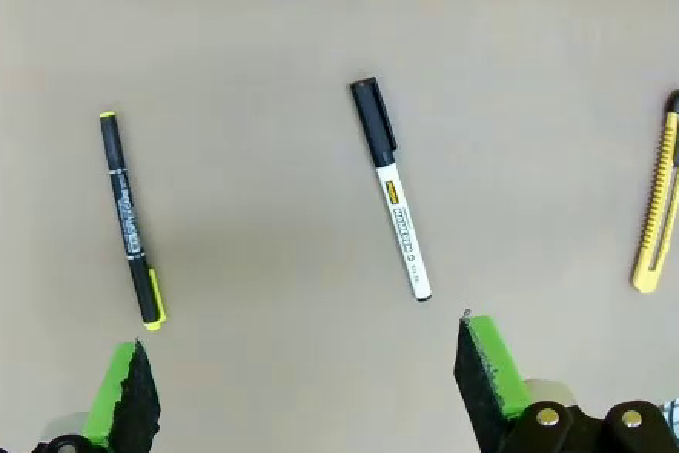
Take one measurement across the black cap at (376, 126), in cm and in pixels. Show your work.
Real size ≈ 5.1 cm
Endpoints: (362, 79), (388, 165)
Size in pixels = √((388 - 362)² + (165 - 79)²) = 90 px
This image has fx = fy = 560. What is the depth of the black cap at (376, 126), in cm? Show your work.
Depth = focal length · real size / size in pixels = 560 · 5.1 / 90 = 31.7 cm
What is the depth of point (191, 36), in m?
0.313
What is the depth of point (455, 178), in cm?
32.2
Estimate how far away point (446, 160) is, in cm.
32.1
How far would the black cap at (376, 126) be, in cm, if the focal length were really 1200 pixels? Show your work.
Depth = focal length · real size / size in pixels = 1200 · 5.1 / 90 = 68.0 cm
